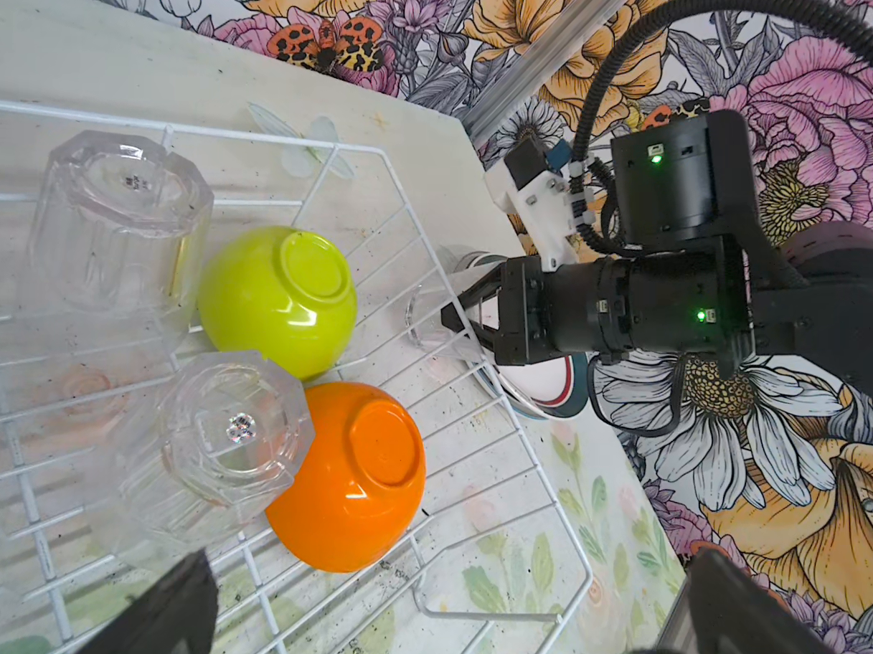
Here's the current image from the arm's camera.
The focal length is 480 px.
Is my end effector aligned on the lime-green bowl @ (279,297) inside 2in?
Nope
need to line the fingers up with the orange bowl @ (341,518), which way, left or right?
left
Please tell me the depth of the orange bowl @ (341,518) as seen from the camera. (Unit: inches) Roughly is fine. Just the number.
11
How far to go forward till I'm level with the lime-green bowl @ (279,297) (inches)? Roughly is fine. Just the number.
8
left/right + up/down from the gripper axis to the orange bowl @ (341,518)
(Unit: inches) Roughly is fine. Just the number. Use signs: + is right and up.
[-2, -5]
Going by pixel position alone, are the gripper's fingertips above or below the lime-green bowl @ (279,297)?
Below
